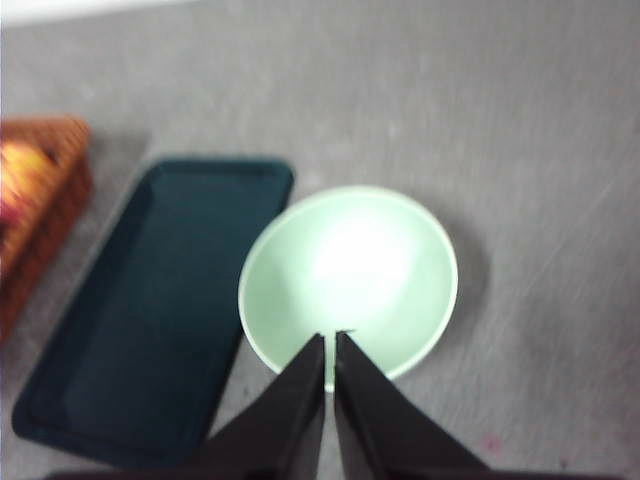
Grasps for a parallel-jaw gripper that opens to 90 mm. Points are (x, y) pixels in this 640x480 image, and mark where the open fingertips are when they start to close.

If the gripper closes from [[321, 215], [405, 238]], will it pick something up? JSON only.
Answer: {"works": false, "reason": "finger_hits_object"}

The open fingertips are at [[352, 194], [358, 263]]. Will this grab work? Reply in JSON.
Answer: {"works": true}

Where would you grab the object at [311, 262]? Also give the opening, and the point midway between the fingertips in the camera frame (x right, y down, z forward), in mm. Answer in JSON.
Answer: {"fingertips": [[357, 260], [431, 202]], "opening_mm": 69, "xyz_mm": [47, -5, 321]}

